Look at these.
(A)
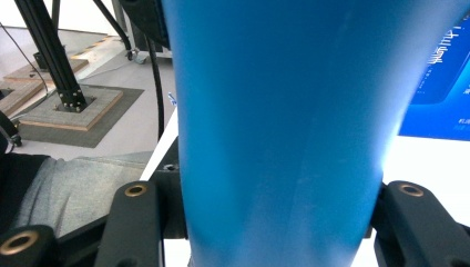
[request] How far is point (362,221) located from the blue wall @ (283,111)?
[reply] Approximately 45 millimetres.
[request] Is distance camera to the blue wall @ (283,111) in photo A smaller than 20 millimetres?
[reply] No.
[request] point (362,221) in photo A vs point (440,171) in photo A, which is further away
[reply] Point (440,171) in photo A.
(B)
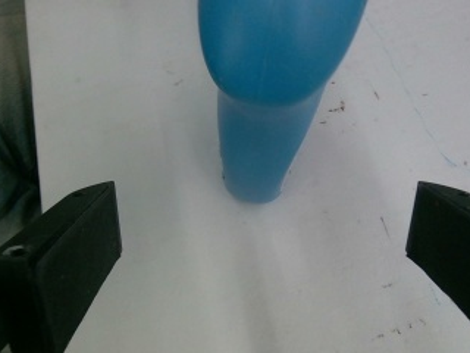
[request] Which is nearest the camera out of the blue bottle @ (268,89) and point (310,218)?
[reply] The blue bottle @ (268,89).
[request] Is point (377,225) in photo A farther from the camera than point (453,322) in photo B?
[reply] No.
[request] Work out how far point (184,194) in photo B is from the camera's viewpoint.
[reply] Approximately 238 millimetres.
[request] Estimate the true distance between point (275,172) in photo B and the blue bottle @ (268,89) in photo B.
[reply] Approximately 77 millimetres.
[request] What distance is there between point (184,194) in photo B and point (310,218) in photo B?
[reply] Approximately 94 millimetres.
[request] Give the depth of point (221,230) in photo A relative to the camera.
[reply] Approximately 65 millimetres.
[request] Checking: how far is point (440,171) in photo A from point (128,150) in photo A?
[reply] Approximately 1243 millimetres.
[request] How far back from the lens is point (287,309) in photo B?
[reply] Approximately 212 millimetres.
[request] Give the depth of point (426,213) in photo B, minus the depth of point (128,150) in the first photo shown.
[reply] -1138 millimetres.
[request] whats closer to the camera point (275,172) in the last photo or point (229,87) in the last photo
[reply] Point (229,87) in the last photo.
